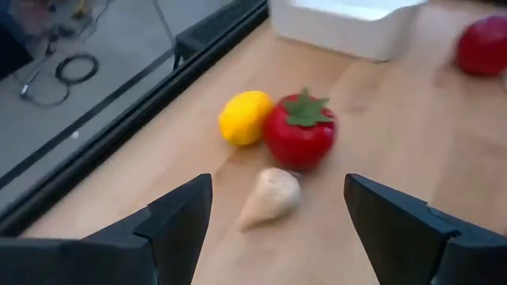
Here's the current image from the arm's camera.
Q: hey, could you tell me where the yellow lemon is compared to the gripper's fingertips? i'd like x, y, z in centimeters, with the camera's axes being x forward, y left, z up.
A: (14.0, 2.3, 4.6)
Q: Vector, fingertips to the garlic bulb, camera axes x forward, y left, z up, centimeters.
A: (10.1, -0.5, -2.5)
